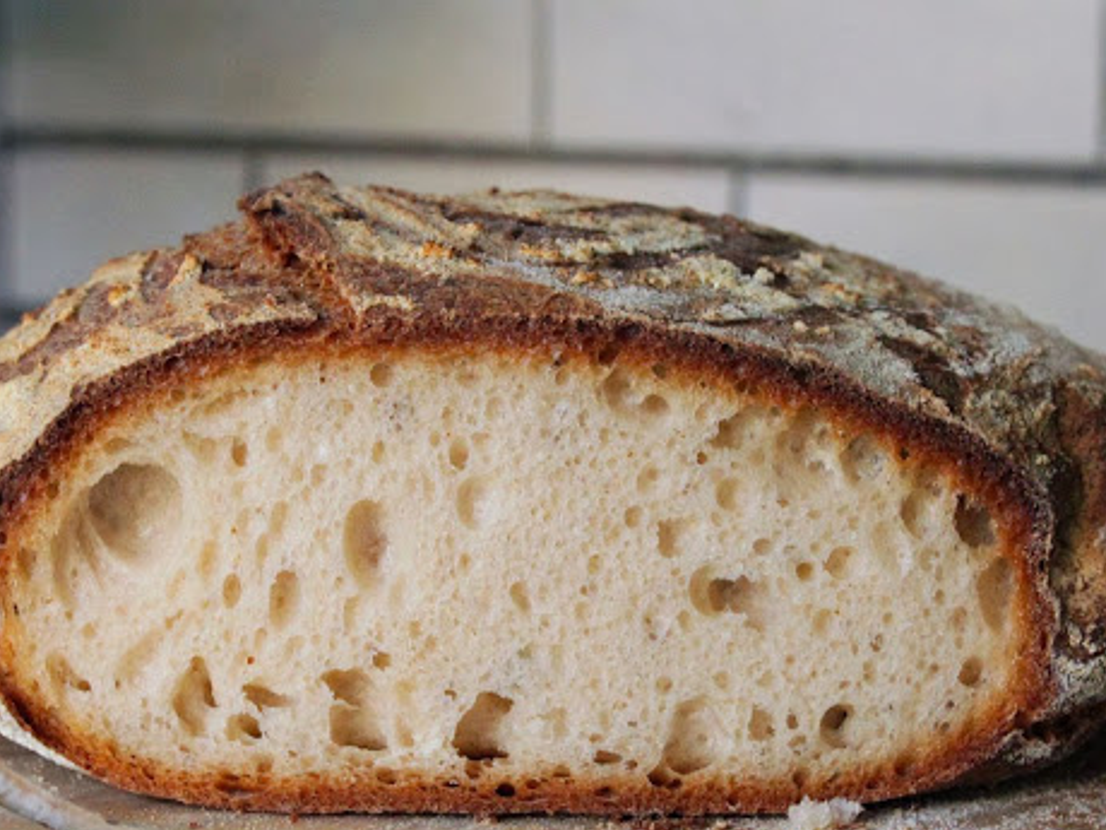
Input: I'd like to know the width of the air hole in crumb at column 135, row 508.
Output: Looks like 1.6 cm.
